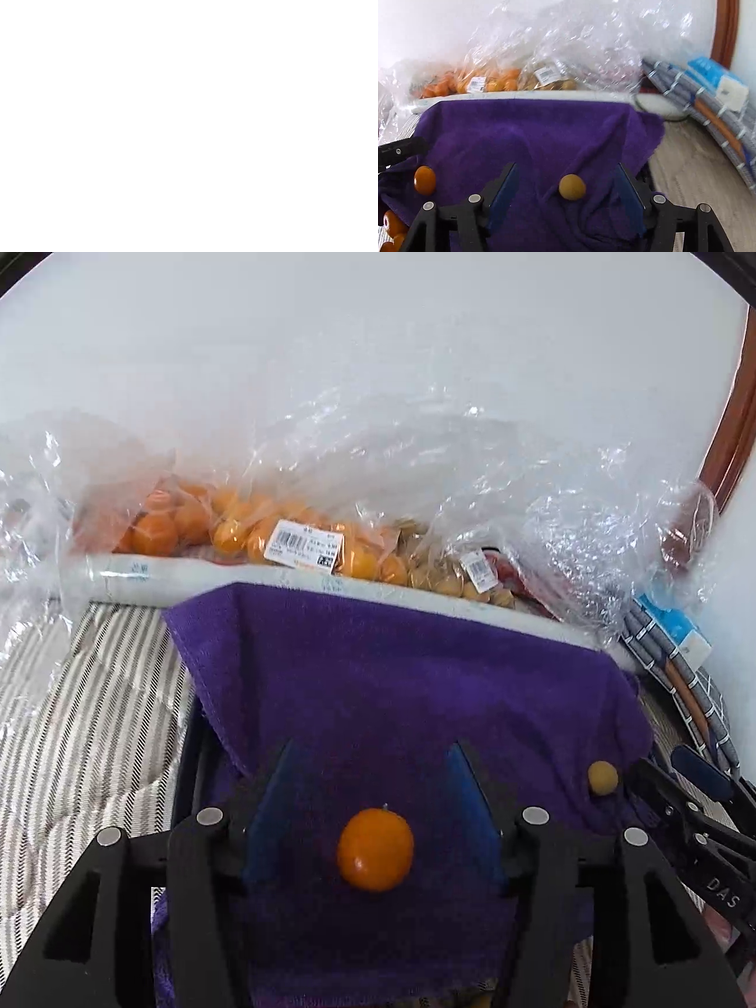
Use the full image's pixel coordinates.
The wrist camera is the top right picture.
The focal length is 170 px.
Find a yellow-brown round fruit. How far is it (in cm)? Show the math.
Pixel: (571, 187)
Opposite edges: (558, 187), (586, 187)
Size in pixels = 586 - 558 = 28 px
True size: about 2.5 cm
Depth = focal length * true size / size in pixels = 170 * 2.5 / 28 = 15.2 cm
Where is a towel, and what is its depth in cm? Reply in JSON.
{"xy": [535, 132], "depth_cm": 21.9}
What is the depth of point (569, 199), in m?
0.144
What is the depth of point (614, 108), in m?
0.212
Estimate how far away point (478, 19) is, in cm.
31.2
